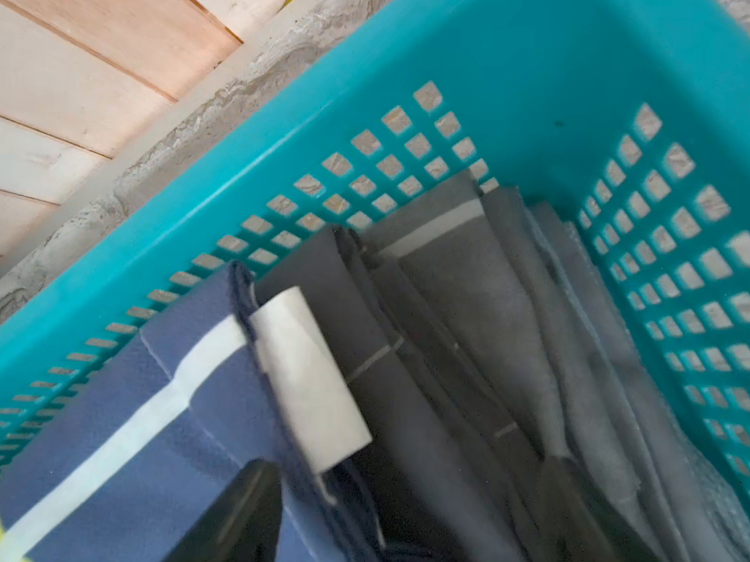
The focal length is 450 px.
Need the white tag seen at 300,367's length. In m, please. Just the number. 0.041
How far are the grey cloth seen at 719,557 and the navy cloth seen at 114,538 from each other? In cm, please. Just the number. 16.1
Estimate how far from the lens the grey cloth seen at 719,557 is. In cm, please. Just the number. 11.5
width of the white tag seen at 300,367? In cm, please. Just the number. 1.6
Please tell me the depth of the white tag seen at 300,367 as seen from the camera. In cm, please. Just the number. 11.2
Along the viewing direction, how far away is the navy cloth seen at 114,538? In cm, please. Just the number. 12.1
